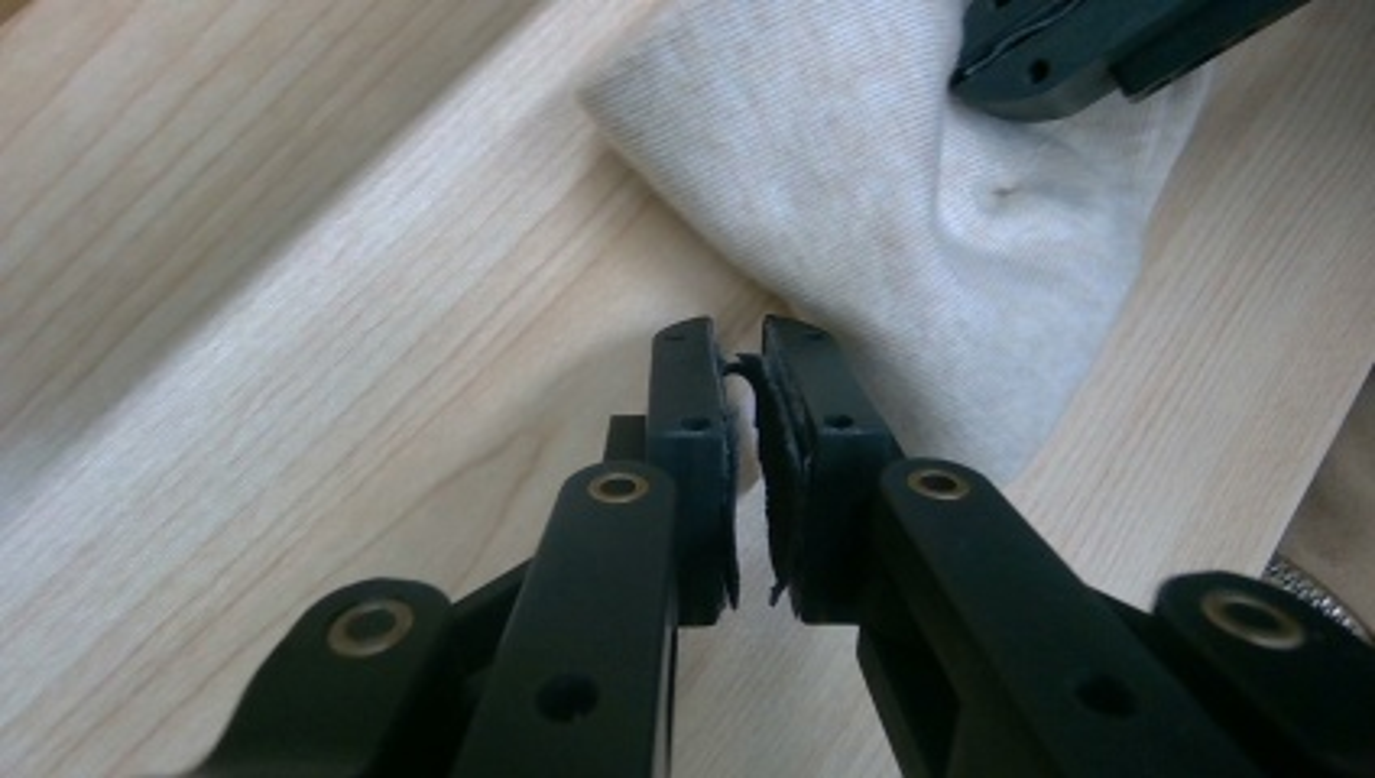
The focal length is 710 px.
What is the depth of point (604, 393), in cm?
10.7
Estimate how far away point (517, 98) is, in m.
0.107
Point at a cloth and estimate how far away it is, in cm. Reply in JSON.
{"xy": [938, 225], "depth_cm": 8.7}
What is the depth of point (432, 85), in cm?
10.4
